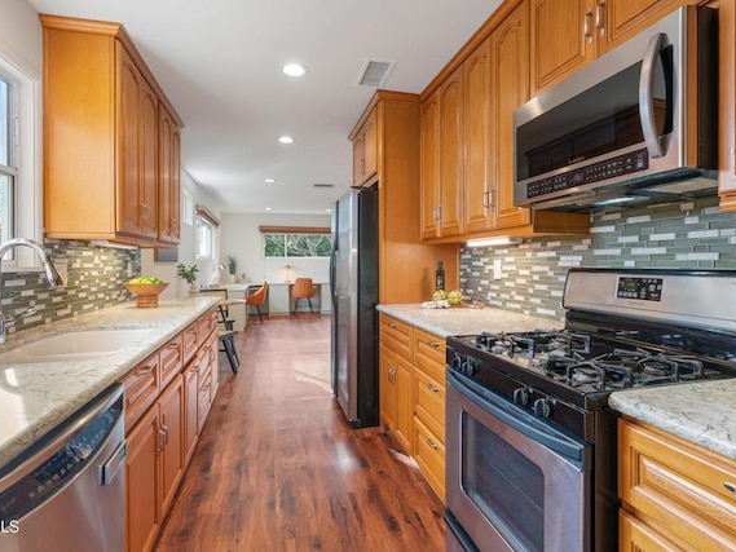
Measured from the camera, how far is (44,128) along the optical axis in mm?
2111

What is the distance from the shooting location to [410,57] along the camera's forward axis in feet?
7.97

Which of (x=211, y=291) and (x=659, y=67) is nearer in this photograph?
(x=659, y=67)

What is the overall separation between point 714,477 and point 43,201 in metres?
2.71

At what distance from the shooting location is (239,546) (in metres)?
1.72

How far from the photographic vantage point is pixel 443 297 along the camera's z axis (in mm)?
2655

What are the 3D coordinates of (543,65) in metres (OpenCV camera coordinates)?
(0.72, -0.86, 1.69)

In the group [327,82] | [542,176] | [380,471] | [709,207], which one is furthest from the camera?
[327,82]

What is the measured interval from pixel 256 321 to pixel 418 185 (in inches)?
241

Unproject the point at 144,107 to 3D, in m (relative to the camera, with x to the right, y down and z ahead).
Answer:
(-1.37, -1.03, 2.59)

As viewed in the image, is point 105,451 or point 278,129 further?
point 278,129

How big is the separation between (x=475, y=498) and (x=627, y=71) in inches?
57.4

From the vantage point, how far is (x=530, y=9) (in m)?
1.77

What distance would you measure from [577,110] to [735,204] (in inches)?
23.5

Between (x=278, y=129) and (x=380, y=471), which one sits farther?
(x=278, y=129)

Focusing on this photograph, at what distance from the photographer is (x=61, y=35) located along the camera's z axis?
2.13 metres

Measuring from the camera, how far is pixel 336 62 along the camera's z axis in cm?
249

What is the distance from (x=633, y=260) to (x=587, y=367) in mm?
763

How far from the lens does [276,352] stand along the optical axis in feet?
17.7

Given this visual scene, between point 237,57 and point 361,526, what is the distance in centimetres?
254

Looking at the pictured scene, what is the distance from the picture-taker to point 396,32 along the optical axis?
217cm

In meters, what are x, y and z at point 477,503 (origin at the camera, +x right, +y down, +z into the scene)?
(0.38, 0.78, 1.43)

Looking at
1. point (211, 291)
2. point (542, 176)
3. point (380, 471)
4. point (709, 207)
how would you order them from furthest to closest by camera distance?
point (211, 291), point (380, 471), point (542, 176), point (709, 207)
